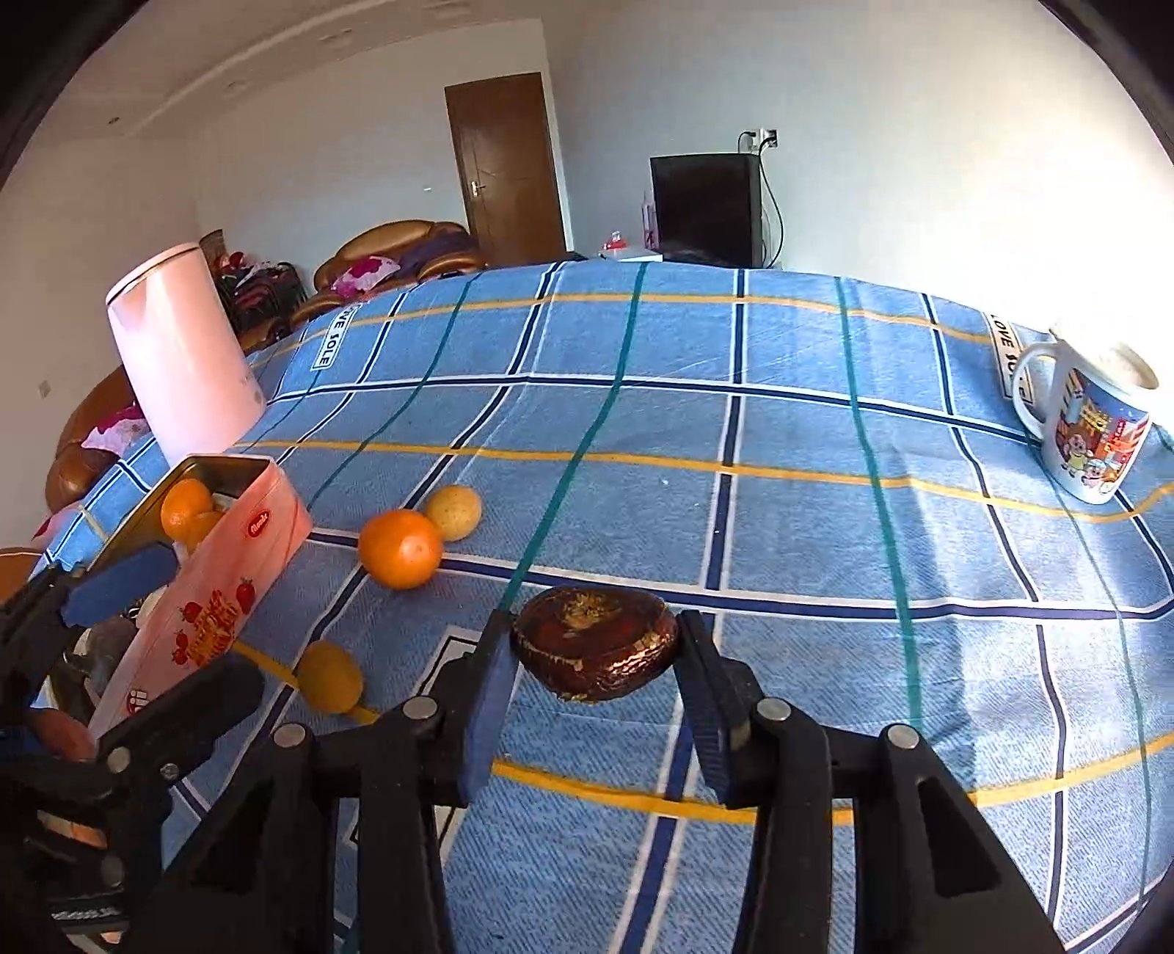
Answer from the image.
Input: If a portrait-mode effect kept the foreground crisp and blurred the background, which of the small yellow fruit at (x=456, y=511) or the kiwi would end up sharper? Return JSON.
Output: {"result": "the kiwi"}
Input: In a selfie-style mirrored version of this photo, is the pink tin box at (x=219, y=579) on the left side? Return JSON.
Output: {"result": "no"}
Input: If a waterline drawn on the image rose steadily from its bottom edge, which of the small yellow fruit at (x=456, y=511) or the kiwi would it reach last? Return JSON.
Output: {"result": "the small yellow fruit"}
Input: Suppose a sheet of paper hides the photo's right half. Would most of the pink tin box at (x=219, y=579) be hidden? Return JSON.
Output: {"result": "no"}
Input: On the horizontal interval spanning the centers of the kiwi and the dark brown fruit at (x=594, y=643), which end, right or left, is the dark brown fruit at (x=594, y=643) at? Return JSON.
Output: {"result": "right"}
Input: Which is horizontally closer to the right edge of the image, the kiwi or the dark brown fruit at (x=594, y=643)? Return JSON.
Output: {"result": "the dark brown fruit"}
